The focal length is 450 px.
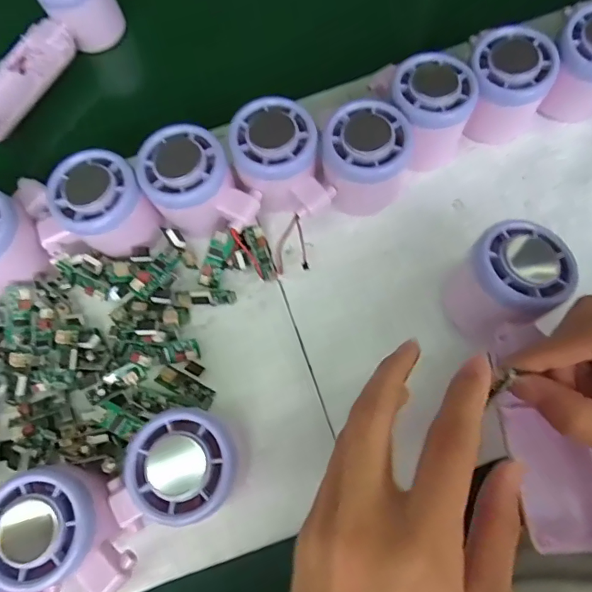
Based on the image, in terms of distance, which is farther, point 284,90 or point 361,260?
point 284,90

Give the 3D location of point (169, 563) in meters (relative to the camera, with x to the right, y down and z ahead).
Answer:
(-0.073, 0.155, 0.259)

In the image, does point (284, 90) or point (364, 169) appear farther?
point (284, 90)

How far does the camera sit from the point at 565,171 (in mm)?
323

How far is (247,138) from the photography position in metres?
0.279

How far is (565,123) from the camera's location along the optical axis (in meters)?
0.326

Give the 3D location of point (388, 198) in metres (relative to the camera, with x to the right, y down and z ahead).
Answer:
(0.066, -0.070, 0.320)

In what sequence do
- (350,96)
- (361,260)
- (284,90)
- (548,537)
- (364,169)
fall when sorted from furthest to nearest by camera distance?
(284,90)
(350,96)
(361,260)
(364,169)
(548,537)

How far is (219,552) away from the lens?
259 mm

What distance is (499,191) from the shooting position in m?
0.324

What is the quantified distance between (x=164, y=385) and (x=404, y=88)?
0.802 ft

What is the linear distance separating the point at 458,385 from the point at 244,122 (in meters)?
0.202

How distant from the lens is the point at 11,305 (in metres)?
0.298

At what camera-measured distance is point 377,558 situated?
15.1cm

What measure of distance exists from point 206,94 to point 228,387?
0.737m

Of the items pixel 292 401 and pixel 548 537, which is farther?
pixel 292 401

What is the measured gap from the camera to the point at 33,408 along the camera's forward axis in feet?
0.940

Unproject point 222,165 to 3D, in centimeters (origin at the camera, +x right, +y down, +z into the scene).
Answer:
(-4.6, -8.1, 28.0)

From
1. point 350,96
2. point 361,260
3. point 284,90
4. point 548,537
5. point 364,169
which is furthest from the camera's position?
point 284,90

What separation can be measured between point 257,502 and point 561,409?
0.565 ft

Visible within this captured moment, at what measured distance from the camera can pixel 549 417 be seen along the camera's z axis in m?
0.208

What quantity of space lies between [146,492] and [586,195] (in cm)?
34.1

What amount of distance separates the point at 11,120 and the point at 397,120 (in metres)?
0.300
